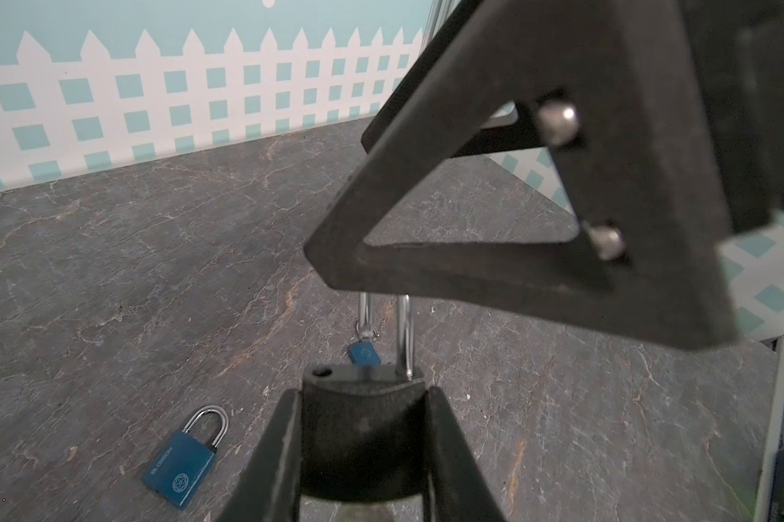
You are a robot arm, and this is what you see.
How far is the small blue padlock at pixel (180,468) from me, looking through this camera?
The depth is 25.6 centimetres.
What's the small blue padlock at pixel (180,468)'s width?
3.7 centimetres
